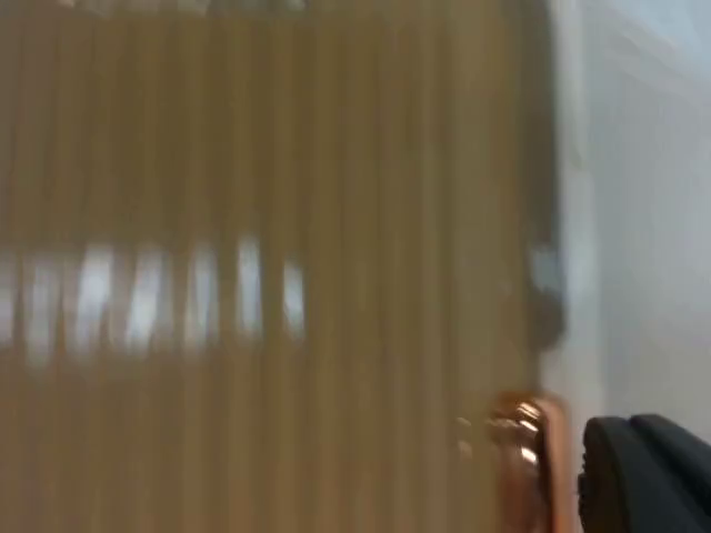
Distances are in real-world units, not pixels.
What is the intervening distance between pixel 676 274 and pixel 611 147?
0.049m

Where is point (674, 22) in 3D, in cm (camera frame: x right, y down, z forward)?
(12.0, -9.7, 26.1)

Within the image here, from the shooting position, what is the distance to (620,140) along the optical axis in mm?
240

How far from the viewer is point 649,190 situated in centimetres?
24.0

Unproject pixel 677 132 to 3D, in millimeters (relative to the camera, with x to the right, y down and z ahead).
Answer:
(119, -55, 258)

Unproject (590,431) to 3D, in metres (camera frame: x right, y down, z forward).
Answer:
(0.039, 0.026, 0.115)

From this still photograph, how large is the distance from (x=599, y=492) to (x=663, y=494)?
2.0cm

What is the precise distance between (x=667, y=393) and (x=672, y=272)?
0.138ft

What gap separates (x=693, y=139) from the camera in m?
0.253

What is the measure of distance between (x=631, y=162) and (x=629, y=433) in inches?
6.12

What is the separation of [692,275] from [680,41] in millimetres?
90

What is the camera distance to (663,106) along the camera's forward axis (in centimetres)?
26.2

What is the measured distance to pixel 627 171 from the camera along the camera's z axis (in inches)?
9.35

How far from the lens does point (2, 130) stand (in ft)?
0.718

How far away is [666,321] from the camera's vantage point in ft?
0.750

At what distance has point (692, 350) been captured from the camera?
0.763 feet

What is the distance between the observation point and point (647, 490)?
3.57 inches
